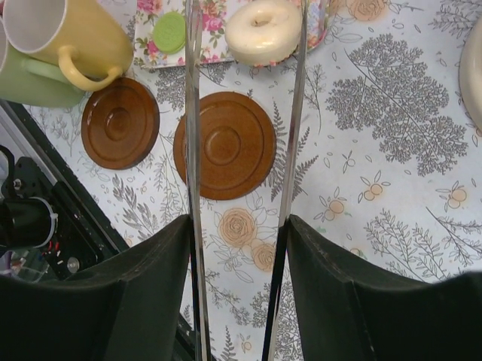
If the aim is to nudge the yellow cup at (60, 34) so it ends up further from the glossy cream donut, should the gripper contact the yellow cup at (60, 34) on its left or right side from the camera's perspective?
right
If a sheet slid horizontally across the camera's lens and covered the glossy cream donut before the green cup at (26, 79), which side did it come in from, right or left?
right
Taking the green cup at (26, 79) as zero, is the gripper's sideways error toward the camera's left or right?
right
